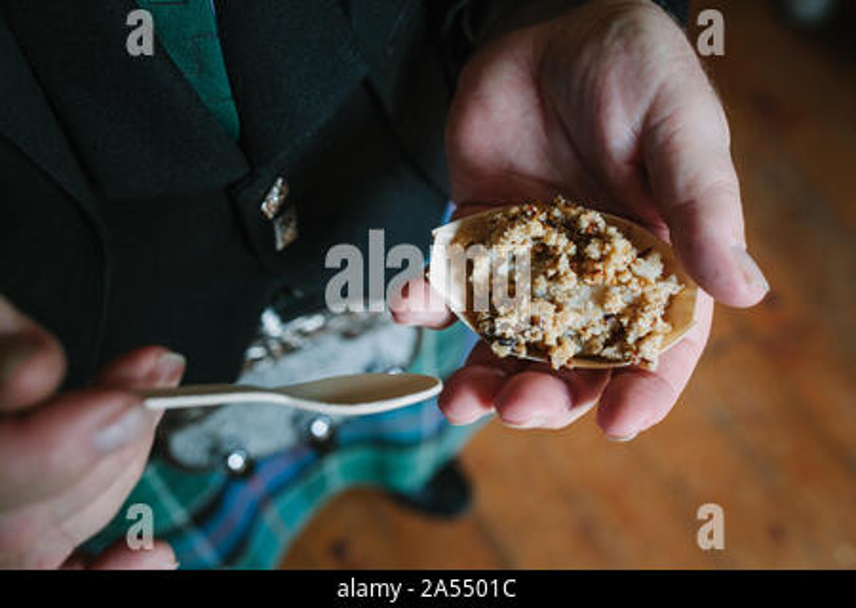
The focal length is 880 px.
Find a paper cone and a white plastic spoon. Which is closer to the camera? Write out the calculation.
Paper cone: at (478, 232), depth ≈ 31.9 cm
White plastic spoon: at (307, 394), depth ≈ 26.9 cm
Depths: 26.9 < 31.9
Closer: white plastic spoon
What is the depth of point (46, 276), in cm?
30.0
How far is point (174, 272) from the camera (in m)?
0.325
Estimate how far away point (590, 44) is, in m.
0.315
